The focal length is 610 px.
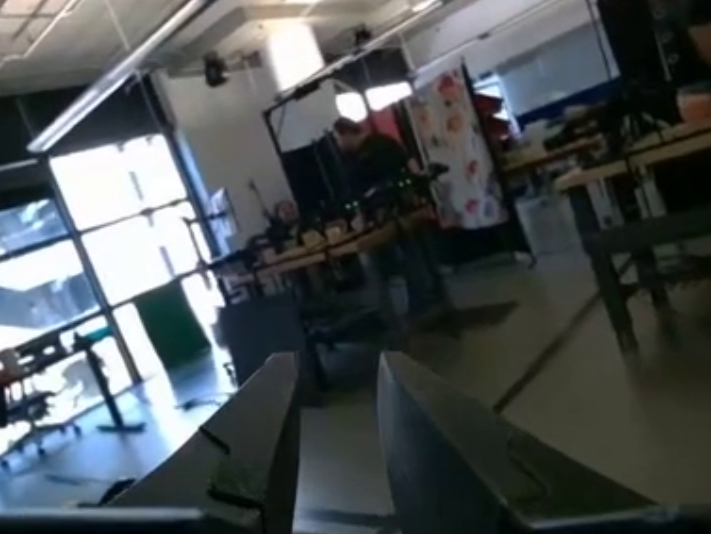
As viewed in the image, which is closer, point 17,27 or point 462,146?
point 462,146

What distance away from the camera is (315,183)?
4.38 m

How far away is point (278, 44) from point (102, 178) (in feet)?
6.05

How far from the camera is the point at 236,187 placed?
513.5 centimetres

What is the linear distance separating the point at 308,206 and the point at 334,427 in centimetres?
176.7

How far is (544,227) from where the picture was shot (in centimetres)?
432.5

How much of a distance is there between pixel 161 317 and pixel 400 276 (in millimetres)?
1858

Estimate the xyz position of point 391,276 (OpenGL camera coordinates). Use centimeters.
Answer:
(21.2, -6.0, -387.9)

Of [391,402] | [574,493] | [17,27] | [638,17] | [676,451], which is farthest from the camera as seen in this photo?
[17,27]

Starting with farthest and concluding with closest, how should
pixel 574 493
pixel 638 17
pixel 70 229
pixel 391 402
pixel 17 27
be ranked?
pixel 70 229, pixel 17 27, pixel 638 17, pixel 391 402, pixel 574 493

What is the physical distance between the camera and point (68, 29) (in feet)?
13.94

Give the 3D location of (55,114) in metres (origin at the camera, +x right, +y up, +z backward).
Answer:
(-2.460, 1.256, -4.857)

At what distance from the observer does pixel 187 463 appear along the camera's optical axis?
66 mm

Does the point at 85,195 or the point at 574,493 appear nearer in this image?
the point at 574,493

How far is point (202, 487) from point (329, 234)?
12.426 ft

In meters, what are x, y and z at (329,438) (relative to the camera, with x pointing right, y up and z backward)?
(-0.131, -0.819, -2.922)

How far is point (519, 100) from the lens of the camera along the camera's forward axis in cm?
492.8

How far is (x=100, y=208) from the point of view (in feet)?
15.89

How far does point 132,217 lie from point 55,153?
78.2 cm

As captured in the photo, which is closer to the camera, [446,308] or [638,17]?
[638,17]

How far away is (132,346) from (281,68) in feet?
8.59

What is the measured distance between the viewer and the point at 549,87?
15.809 ft

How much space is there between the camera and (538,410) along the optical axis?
2440 mm
